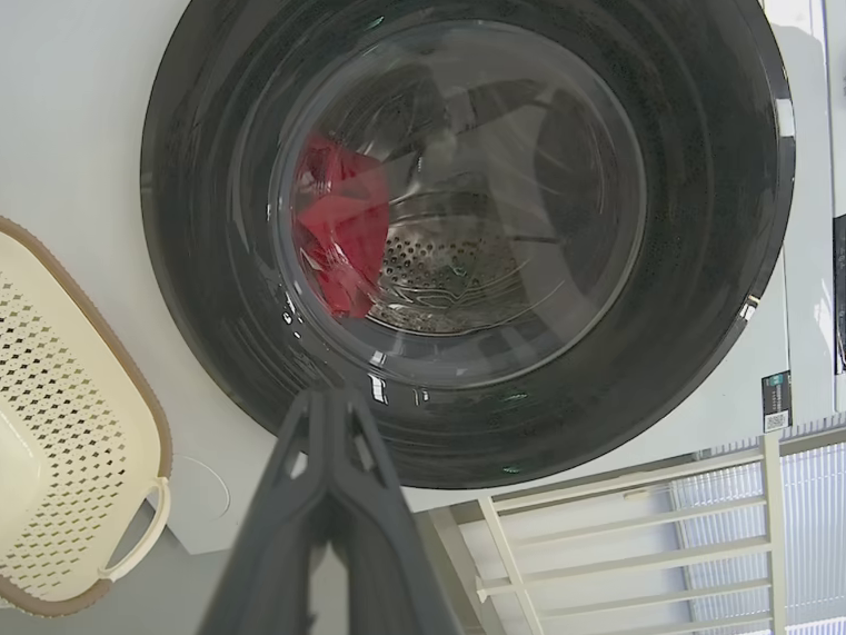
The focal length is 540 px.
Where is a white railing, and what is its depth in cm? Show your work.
Pixel: (545, 585)
Edges: (476, 587), (784, 577)
Span in the image = √((784 - 476)² + (587 - 577)²) = 308 px
Actual span ≈ 78.1 cm
Depth = focal length · actual span / span in the image = 540 · 78.1 / 308 = 136.9 cm
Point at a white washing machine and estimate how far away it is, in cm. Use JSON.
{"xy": [500, 171], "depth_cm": 43.1}
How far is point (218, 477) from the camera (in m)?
0.56
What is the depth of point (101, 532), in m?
0.43
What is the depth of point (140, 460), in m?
0.48
